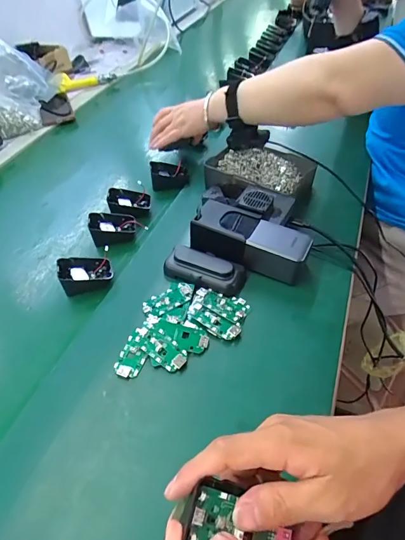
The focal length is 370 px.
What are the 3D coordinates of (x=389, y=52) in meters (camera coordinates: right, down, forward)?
(0.254, -0.296, 0.505)

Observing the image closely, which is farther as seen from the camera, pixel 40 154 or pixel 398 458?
pixel 40 154

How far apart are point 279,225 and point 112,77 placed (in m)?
0.821

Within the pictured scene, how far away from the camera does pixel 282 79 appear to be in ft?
1.871

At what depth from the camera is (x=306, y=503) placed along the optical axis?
22.0cm

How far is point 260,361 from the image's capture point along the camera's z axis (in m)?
0.421

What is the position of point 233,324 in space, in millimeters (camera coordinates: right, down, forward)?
(37, 65, 444)

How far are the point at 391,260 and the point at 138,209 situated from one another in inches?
18.41

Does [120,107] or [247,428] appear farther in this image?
[120,107]

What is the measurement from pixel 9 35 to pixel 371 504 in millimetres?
1580

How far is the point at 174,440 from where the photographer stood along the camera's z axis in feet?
1.190

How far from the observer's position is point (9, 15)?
47.37 inches

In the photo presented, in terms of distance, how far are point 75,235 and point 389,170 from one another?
1.865ft

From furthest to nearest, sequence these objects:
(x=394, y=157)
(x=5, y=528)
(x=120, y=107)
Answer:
(x=120, y=107) > (x=394, y=157) > (x=5, y=528)

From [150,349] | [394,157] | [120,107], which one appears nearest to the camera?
[150,349]

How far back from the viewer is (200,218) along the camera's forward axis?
50.3 cm

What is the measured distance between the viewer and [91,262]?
0.514m

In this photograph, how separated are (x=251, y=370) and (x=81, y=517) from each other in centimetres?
21.0

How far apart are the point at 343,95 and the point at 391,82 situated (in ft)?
0.227

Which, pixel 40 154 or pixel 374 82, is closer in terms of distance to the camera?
pixel 374 82

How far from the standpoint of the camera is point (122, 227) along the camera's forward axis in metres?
0.579

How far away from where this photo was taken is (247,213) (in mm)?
510

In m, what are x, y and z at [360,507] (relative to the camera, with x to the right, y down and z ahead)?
(0.092, 0.139, 0.218)
